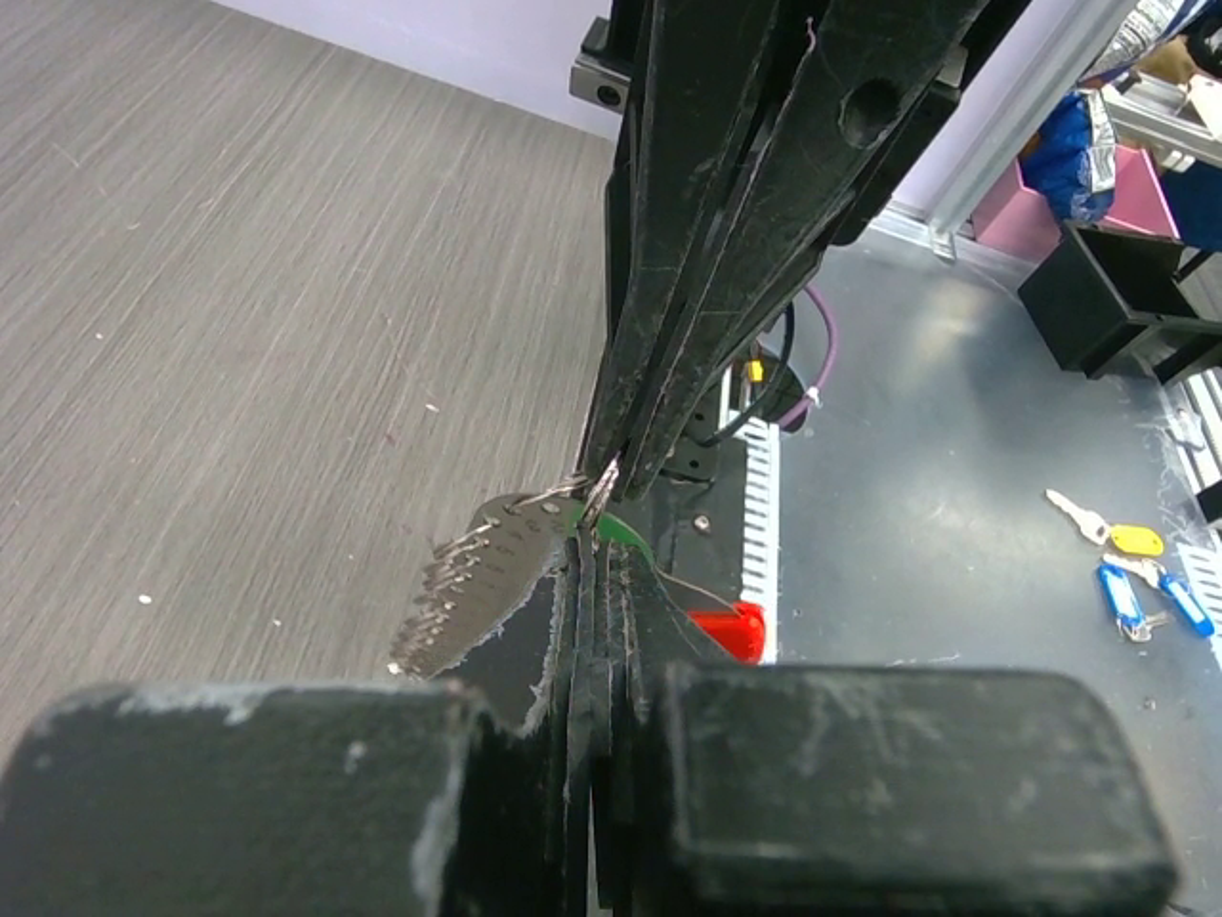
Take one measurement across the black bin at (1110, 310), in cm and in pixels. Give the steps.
Physical span ≈ 12.8 cm
Opposite edges: (1117, 373), (1127, 234)
Span in pixels = √((1127 − 1117)² + (373 − 234)²) = 139 px
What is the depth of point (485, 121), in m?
0.648
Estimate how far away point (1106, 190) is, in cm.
68.3
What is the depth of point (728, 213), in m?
0.124
